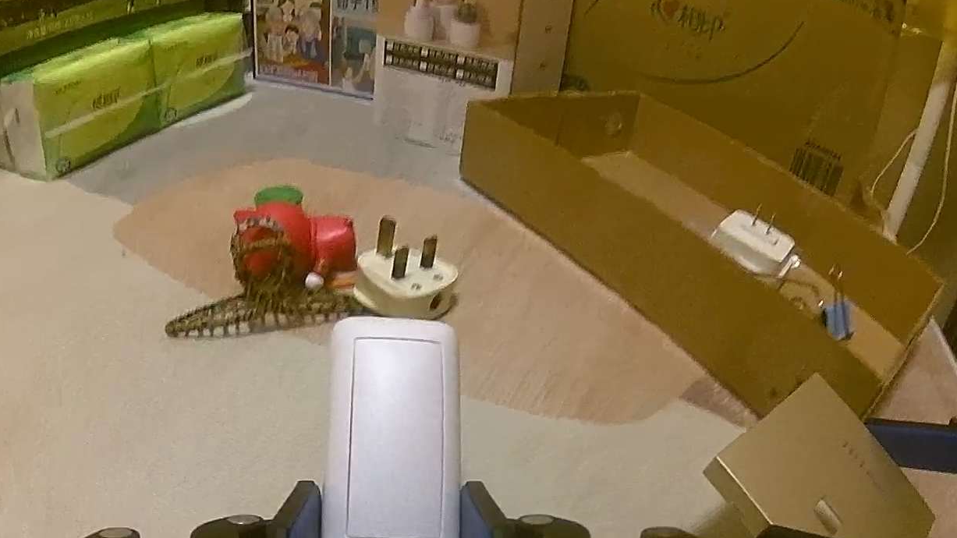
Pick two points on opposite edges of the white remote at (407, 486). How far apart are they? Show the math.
Actual size ≈ 3.4 cm
Edges: (324, 483), (458, 488)
Size in pixels = √((458 - 324)² + (488 - 483)²) = 134 px
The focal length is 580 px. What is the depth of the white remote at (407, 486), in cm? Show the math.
Distance = focal length × actual size / size in pixels = 580 × 3.4 / 134 = 14.7 cm
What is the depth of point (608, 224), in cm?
32.3
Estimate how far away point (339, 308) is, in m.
0.31
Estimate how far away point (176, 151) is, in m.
0.47
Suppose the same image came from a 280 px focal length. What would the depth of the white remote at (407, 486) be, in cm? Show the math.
Distance = focal length × actual size / size in pixels = 280 × 3.4 / 134 = 7.1 cm
